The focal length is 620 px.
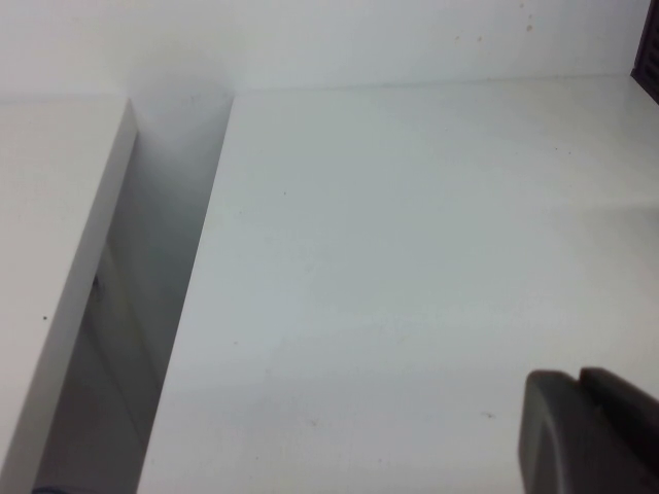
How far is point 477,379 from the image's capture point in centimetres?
32.6

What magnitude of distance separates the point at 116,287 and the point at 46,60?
247 millimetres

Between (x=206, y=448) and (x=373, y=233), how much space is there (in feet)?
0.620

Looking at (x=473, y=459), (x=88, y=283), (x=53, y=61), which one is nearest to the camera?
(x=473, y=459)

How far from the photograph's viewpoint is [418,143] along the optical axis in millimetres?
518

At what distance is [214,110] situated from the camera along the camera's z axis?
617 mm

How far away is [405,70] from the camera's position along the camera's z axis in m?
0.593

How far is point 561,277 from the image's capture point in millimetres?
383

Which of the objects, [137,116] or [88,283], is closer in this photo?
[88,283]

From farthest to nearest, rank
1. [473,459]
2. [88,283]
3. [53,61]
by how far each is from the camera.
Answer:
[53,61]
[88,283]
[473,459]

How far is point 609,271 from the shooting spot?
385 millimetres

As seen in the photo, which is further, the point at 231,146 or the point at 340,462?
the point at 231,146

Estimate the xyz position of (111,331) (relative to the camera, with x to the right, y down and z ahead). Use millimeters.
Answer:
(-234, 84, 685)

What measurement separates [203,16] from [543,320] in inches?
15.58

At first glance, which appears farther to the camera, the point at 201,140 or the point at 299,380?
the point at 201,140

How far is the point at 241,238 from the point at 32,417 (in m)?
0.167

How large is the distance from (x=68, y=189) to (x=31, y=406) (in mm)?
205

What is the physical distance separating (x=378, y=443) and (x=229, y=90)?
1.348ft

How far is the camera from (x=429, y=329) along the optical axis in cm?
35.4

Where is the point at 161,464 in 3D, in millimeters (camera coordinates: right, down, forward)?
(-78, 99, 295)

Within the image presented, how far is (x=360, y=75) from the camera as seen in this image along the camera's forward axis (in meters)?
0.596

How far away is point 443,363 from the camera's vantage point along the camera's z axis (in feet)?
1.097

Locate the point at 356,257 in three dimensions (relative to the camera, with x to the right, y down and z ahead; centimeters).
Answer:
(2.0, 0.2, 40.6)
